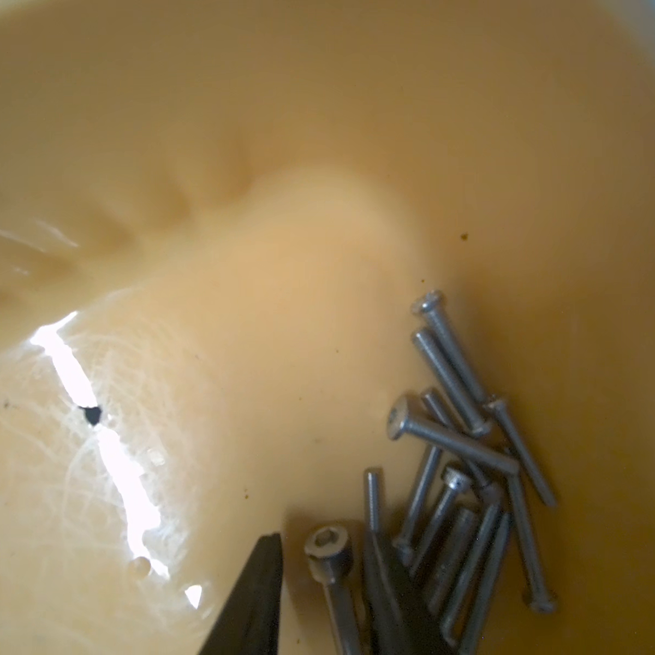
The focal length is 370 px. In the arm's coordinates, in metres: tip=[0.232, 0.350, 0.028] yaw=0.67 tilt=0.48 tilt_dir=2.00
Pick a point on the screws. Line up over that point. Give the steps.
Screws: pixel (464, 453)
Going straight down, the gripper lands at: (314, 542)
Error right in the picture ≈ 0.042 m
Error up in the picture ≈ 0.021 m
Picture right, in the arm's axes = (cos(yaw), sin(yaw)) = (cos(0.67), sin(0.67)) = (0.784, 0.621)
Picture up, in the arm's axes = (-sin(yaw), cos(yaw)) = (-0.621, 0.784)
Move = error right × picture right + error up × picture up = 0.042 × (0.784, 0.621) + 0.021 × (-0.621, 0.784) = (0.020, 0.043) m
New position = tip + move = (0.232, 0.350) + (0.020, 0.043) = (0.252, 0.393) m
Distance to move = √(0.020² + 0.043²) = 0.047 m
Lined up before the move (within 0.02 m)? 0.047 ≥ 0.02, so no
